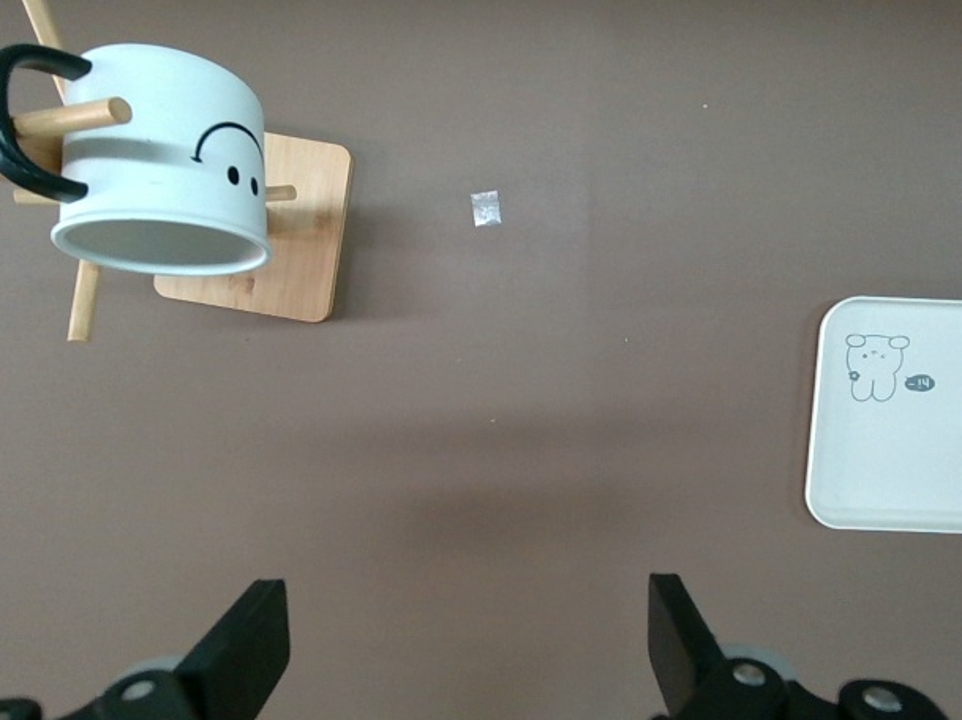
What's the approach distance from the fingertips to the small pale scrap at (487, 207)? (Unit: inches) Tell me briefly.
The small pale scrap at (487, 207): 16.1 inches.
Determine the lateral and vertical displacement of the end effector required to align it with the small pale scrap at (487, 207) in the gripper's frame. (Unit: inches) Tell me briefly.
Shift 0.5 inches to the left and 6.5 inches up.
